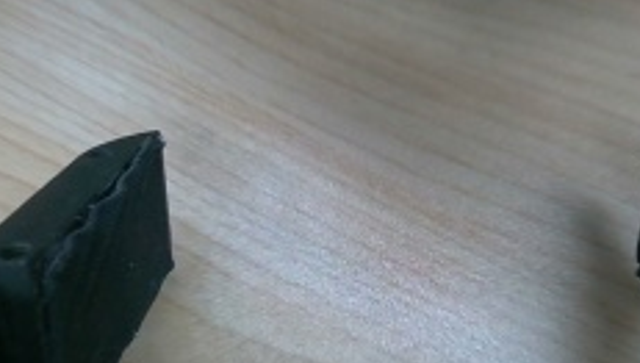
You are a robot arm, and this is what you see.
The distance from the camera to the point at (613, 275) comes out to 0.107 m.
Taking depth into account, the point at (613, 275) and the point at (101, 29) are 0.115 m apart.
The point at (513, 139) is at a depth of 0.117 m.
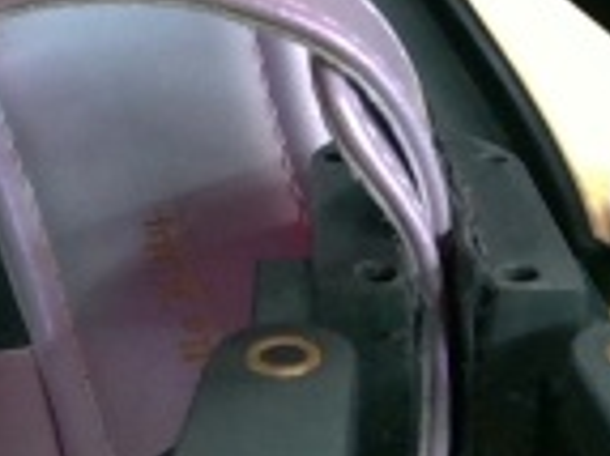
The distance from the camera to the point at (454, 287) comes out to 0.091 m.
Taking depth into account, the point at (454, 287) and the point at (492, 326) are 0.010 m apart.
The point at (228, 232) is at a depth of 0.137 m.
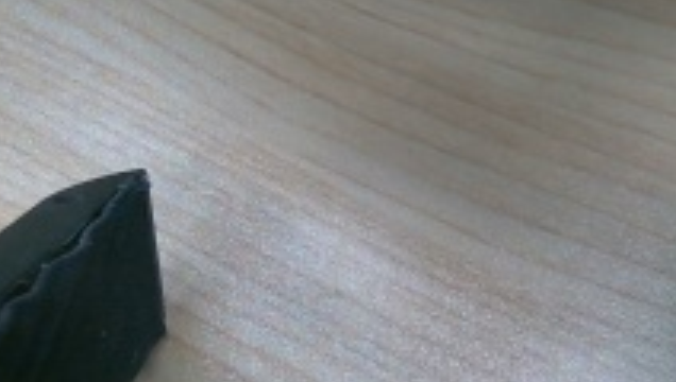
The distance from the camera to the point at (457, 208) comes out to 0.107 m.
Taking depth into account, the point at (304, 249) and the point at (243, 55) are 0.038 m apart.
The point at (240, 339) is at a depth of 0.103 m.
